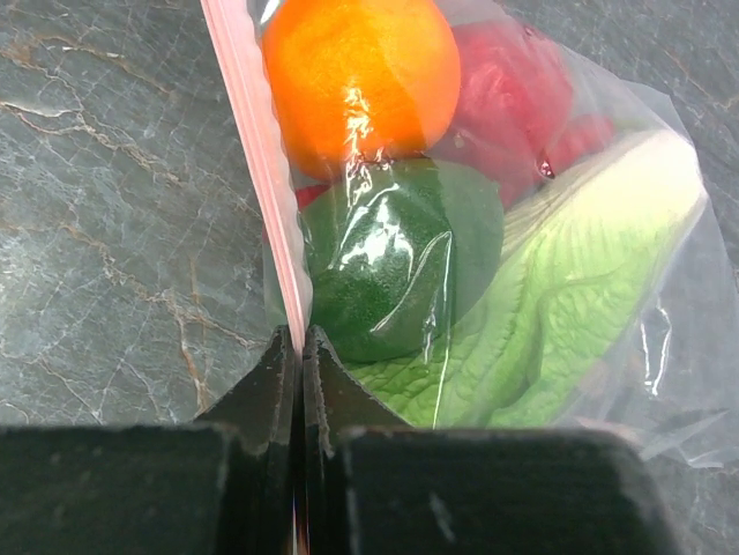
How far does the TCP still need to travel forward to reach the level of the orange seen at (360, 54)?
The forward distance from the fingertips along the gripper's axis to the orange seen at (360, 54) is 81 millimeters.

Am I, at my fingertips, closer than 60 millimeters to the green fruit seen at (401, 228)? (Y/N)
Y

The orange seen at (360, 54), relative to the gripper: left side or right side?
To line up with the orange seen at (360, 54), the gripper must shift right.

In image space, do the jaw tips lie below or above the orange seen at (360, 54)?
The jaw tips appear below the orange seen at (360, 54) in the photo.

